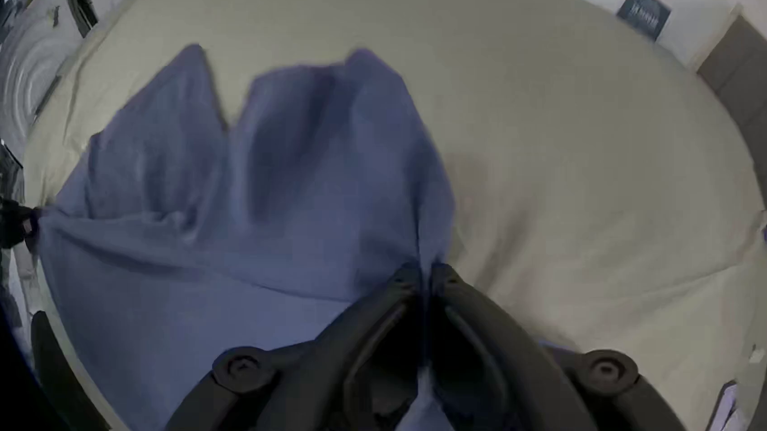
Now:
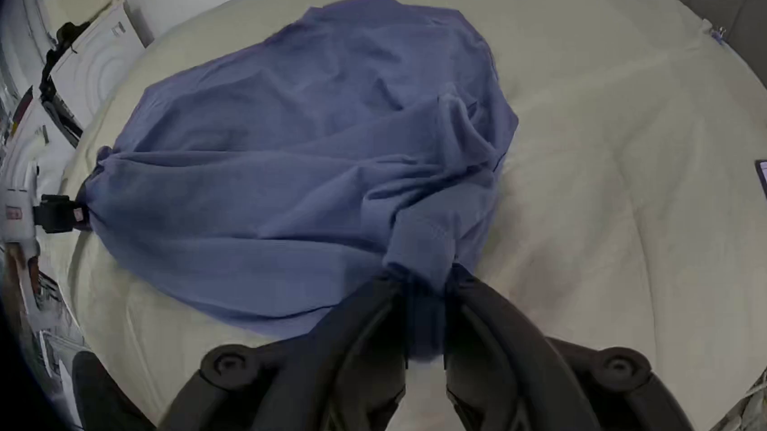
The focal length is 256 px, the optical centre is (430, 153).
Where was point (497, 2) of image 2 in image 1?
[623, 138]
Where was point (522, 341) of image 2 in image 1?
on the gripper
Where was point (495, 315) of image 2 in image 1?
on the gripper
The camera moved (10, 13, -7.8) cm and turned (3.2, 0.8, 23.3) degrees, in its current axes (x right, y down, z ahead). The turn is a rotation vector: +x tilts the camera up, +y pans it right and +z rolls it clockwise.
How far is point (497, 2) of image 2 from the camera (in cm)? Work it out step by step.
Match in image 1: (623, 138)
Lens distortion: too large to triangulate
Depth ≈ 32.7 cm
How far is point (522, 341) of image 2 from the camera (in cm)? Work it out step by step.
Match in image 1: it moves with the camera, so can't triangulate
Depth ≈ 5.3 cm
